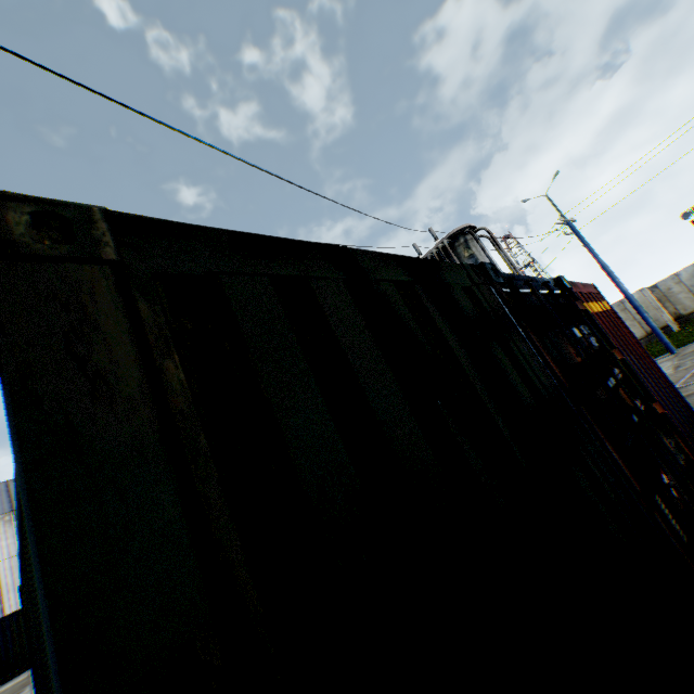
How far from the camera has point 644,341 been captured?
23281mm

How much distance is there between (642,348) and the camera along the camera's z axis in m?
5.86

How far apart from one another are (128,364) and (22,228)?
1.26 ft

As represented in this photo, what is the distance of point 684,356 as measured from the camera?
13.5 m

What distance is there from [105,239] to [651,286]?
33591 mm

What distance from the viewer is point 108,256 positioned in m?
0.85

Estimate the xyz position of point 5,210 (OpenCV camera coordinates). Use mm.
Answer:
(-745, -297, 758)

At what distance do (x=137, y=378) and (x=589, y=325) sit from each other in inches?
181

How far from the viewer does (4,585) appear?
1112 inches

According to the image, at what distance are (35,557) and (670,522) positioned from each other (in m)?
3.36

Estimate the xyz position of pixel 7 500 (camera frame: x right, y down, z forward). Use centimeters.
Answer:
(-3362, 1517, 3431)

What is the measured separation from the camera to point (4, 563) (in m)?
29.1

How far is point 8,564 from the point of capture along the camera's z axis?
2912cm

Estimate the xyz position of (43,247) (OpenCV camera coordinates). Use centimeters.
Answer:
(-67, -22, 77)

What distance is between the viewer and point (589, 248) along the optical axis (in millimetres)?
17203

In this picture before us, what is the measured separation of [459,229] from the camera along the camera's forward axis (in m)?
9.86
